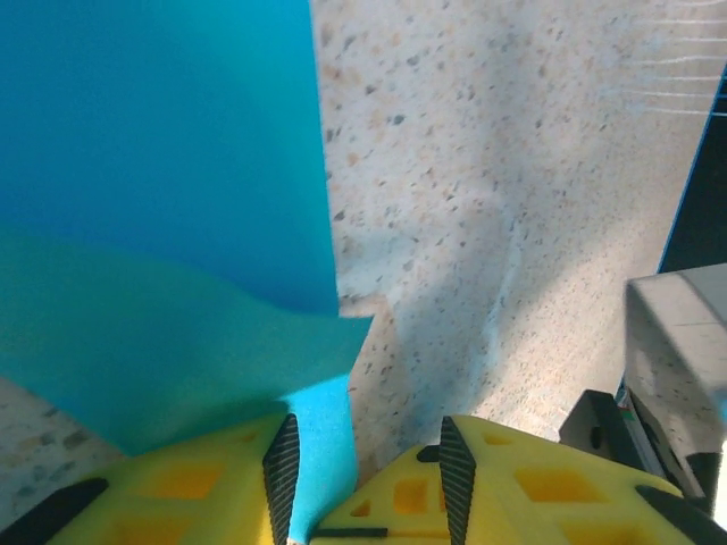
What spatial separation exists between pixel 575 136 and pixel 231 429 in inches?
6.90

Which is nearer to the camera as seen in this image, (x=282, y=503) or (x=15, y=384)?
(x=15, y=384)

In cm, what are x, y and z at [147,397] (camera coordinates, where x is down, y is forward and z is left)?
(2.1, 7.2, 3.5)

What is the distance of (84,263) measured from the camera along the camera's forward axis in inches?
2.39

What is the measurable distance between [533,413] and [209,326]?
0.246 m

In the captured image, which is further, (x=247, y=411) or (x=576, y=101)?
(x=576, y=101)

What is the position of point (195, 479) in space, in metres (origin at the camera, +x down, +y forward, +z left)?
(0.033, 0.069, 0.026)

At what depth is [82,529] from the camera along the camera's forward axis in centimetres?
5.3

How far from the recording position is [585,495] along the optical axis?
0.063m

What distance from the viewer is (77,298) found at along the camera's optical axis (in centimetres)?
6.1

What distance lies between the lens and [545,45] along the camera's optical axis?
0.142 metres

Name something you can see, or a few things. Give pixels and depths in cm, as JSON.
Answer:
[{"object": "sheet", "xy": [159, 170], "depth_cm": 6.5}]

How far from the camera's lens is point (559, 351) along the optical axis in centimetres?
27.1

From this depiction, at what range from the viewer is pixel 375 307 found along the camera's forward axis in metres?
0.116

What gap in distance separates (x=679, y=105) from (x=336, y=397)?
34.6cm

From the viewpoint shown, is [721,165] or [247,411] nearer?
[247,411]

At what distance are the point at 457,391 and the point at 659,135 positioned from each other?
0.249m

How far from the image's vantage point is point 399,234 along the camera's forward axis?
0.114 metres
